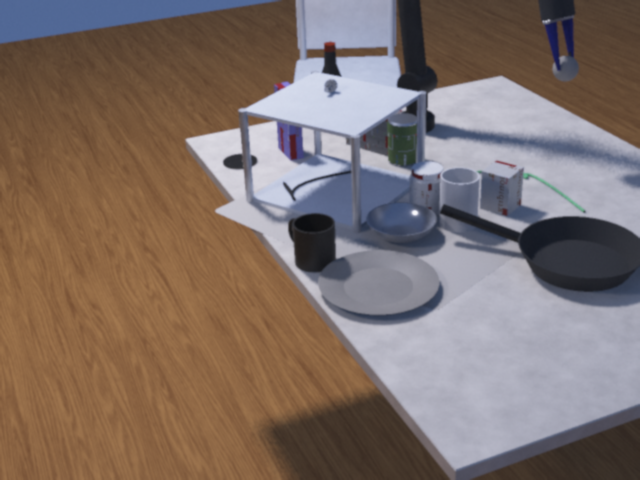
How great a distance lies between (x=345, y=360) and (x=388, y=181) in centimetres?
92.8

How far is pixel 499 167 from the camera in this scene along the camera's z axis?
2.009m

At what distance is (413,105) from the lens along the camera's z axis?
94.22 inches

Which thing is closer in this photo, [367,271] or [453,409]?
[453,409]

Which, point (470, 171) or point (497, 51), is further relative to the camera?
point (497, 51)

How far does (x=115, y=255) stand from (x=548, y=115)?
1.793 metres

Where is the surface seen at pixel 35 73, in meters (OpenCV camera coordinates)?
(-1.656, -0.969, 5.439)

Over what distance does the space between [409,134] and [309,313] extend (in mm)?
1110

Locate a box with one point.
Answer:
(501, 188)

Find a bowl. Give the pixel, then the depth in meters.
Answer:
(401, 221), 1.989 meters

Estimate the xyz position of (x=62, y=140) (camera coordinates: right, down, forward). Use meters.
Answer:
(-1.255, -0.485, 4.552)

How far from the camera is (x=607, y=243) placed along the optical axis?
187.3 cm

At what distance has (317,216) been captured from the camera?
1.864 meters

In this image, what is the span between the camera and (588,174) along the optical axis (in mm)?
2169

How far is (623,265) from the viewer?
1808 mm

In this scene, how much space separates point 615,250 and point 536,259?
163mm

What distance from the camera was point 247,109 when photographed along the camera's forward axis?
2.014 metres

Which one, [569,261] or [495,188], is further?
[495,188]

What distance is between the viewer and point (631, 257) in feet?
5.942
